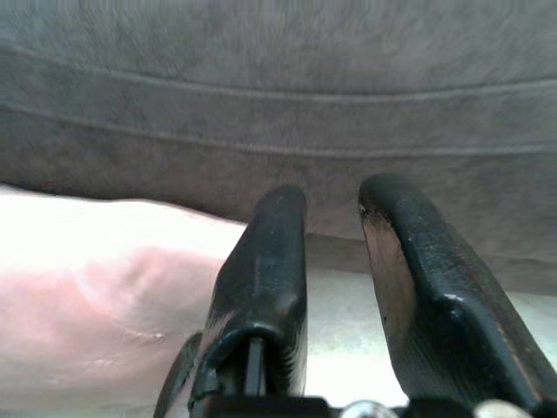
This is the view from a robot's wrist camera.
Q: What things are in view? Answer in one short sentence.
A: There are two black gripper fingers, a grey fabric surface with two seam lines, a pinkish surface that looks like skin on the left, and a pale surface below.
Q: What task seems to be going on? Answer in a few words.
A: Unclear, perhaps handling grey fabric
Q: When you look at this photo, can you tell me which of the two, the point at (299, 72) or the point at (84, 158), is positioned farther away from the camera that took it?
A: The point at (84, 158)
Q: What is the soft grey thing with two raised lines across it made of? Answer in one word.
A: Fabric
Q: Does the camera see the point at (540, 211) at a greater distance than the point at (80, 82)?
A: Yes
